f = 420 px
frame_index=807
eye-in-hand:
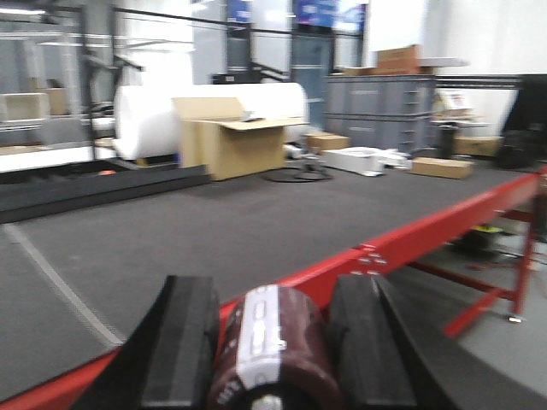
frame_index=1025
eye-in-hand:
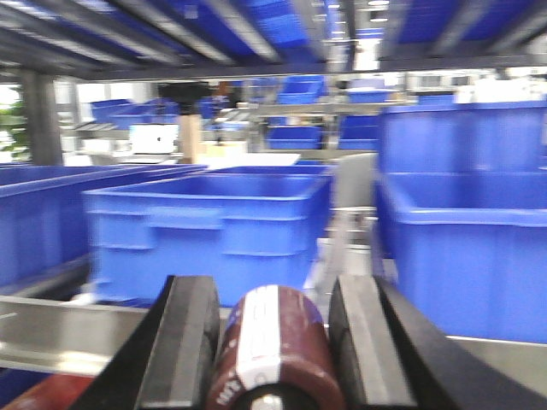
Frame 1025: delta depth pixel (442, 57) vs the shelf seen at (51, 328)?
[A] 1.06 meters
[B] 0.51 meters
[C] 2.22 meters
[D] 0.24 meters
[B] 0.51 meters
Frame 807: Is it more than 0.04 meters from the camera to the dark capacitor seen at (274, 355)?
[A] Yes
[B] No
[A] Yes
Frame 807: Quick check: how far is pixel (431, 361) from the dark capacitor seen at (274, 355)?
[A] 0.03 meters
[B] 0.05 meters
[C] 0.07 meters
[A] 0.03 meters
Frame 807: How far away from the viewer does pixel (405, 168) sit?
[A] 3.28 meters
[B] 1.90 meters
[B] 1.90 meters
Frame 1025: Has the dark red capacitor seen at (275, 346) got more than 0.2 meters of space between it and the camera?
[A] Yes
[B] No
[B] No
